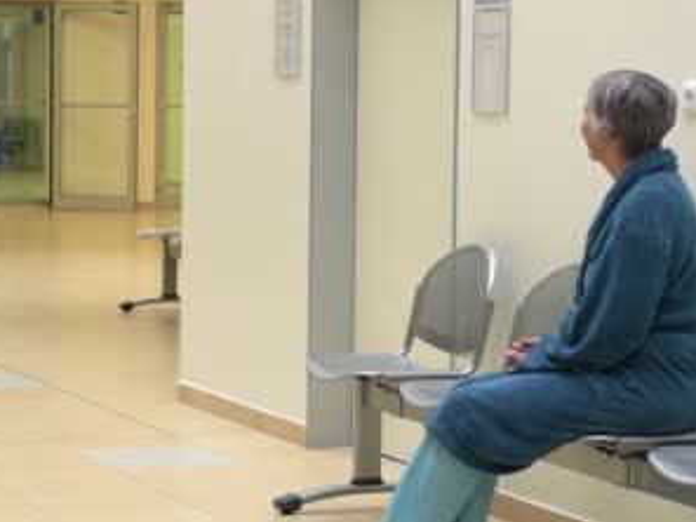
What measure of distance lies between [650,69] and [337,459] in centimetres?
242

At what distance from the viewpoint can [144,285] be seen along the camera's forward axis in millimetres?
14702

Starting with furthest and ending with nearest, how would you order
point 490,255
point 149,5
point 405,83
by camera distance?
point 149,5, point 405,83, point 490,255

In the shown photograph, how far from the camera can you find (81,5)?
2444 centimetres

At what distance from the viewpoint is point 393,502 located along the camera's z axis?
556 cm

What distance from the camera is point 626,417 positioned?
533 centimetres

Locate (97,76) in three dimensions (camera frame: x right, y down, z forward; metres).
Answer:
(-2.90, -2.14, 24.73)

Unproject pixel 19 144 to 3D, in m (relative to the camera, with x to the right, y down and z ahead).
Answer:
(-3.82, -1.36, 24.85)

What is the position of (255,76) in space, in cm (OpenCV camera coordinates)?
(-37, -74, 861)

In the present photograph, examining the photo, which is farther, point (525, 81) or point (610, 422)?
point (525, 81)

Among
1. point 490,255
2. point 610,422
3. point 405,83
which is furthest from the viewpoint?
point 405,83

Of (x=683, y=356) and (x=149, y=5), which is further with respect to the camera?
(x=149, y=5)

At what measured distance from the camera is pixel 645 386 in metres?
5.32

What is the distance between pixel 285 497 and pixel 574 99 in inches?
61.0

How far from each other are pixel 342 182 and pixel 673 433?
3.00 metres

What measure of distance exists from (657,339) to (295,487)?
88.1 inches

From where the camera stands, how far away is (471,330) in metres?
6.72

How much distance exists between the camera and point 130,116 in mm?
24740

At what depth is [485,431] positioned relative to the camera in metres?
5.34

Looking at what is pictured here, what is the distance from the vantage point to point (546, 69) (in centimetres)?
659

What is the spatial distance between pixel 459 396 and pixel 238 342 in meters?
3.46

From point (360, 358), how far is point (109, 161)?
714 inches

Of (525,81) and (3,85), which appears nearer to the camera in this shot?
(525,81)
